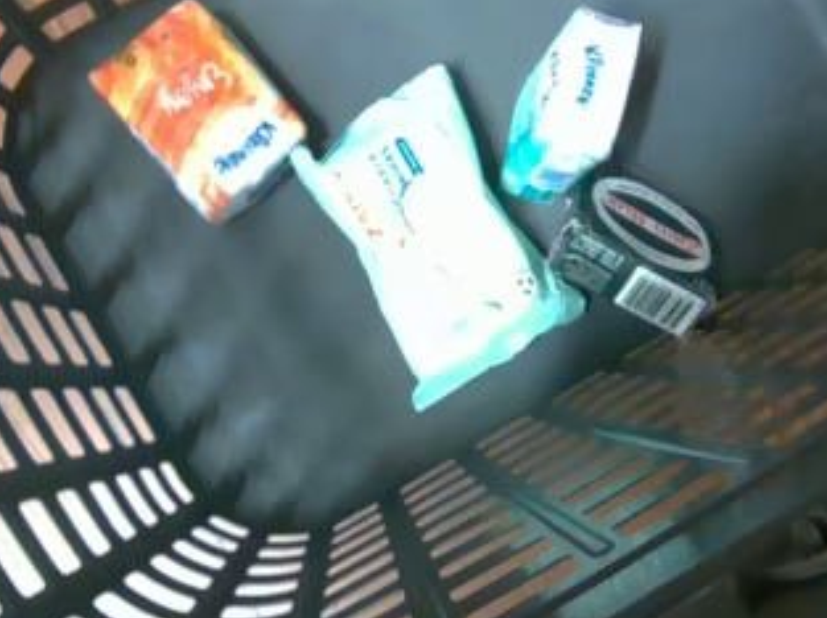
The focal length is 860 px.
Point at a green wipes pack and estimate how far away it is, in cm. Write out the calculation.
Position in the image: (468, 291)
Edges: (358, 118), (504, 360)
Size in pixels = √((504 − 358)² + (360 − 118)²) = 283 px
Real size ≈ 11.4 cm
Depth = focal length × real size / size in pixels = 860 × 11.4 / 283 = 34.6 cm
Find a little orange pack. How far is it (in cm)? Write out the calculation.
Position in the image: (180, 85)
Edges: (141, 35), (266, 185)
Size in pixels = √((266 − 141)² + (185 − 35)²) = 195 px
Real size ≈ 7.5 cm
Depth = focal length × real size / size in pixels = 860 × 7.5 / 195 = 33.1 cm
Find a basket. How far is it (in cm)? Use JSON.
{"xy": [6, 437], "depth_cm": 24.0}
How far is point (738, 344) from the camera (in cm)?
28.0
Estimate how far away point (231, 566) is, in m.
0.306
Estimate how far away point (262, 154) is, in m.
0.345
